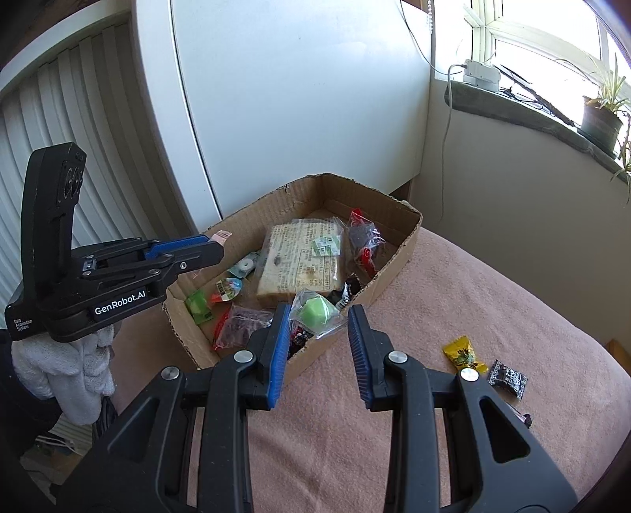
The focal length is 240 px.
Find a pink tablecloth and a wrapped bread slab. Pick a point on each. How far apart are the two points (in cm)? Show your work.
Pink tablecloth: at (473, 308), depth ~ 22.3 cm
Wrapped bread slab: at (304, 261), depth ~ 24.0 cm
Gap across the image ~ 19.4 cm
Depth gap = 24.0 - 22.3 = 1.7 cm
Distance = sqrt(gap across the image**2 + depth gap**2) = sqrt(19.4**2 + 1.7**2) = 19.5 cm
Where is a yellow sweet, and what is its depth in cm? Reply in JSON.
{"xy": [462, 353], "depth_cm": 18.4}
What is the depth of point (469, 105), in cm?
45.3
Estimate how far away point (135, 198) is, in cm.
31.4
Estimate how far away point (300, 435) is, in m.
0.154
